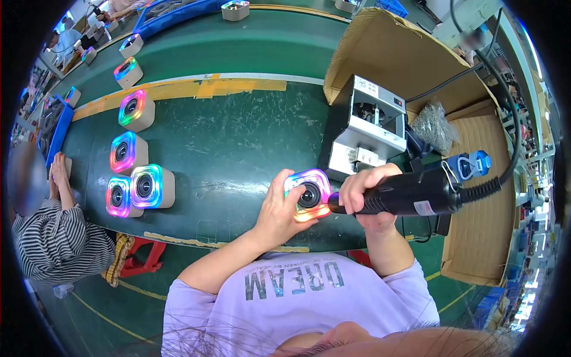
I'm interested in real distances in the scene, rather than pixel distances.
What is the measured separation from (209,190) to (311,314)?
30.9cm

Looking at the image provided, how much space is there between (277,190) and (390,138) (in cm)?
21.8

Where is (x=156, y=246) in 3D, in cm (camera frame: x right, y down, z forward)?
(-73.6, 34.8, 78.0)

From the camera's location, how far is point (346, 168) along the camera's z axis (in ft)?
1.092

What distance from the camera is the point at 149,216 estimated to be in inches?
13.43

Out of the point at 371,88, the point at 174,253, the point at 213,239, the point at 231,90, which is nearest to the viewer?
the point at 371,88

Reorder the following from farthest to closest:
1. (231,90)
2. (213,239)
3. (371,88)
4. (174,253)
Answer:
(174,253) → (231,90) → (213,239) → (371,88)

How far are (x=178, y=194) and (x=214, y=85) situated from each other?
0.286 meters

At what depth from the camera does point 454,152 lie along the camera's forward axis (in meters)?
0.455

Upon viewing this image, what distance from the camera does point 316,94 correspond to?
0.427 metres

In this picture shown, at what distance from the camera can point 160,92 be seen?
1.219 ft

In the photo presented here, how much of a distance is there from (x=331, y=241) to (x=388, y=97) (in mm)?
330

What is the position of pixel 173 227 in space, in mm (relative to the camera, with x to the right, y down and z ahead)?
(-259, 99, 344)

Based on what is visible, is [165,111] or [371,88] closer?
[371,88]

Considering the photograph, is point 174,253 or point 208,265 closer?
point 208,265

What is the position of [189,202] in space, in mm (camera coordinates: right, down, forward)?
(-219, 41, 360)

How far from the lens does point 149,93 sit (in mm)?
366

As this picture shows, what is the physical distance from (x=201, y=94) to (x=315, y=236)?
0.443 metres

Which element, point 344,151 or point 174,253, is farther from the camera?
point 174,253

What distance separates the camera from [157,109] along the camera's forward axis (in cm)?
37.2

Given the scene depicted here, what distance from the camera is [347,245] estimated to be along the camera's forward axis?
39.4 cm

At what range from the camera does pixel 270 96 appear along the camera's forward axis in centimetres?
41.3

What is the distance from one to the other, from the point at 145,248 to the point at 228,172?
806 millimetres
